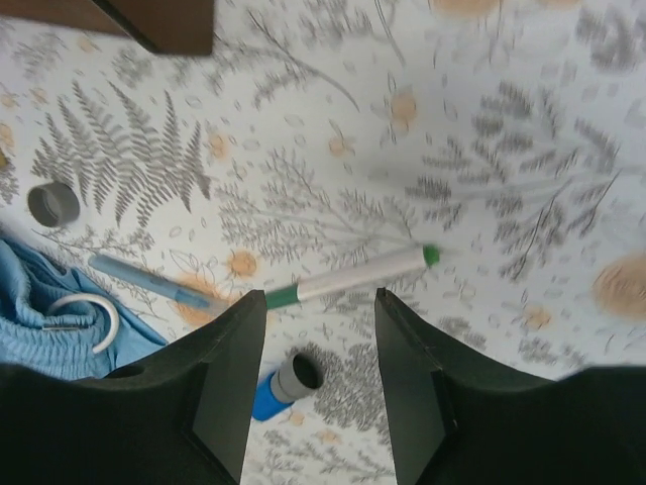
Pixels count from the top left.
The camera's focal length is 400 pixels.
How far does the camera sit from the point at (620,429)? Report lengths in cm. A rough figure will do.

3 cm.

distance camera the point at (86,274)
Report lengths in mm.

326 mm.

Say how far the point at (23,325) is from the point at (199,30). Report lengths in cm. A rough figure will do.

25 cm.

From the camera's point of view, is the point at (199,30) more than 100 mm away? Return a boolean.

True

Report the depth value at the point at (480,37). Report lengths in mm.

189 mm.

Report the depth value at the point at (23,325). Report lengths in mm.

290 mm.

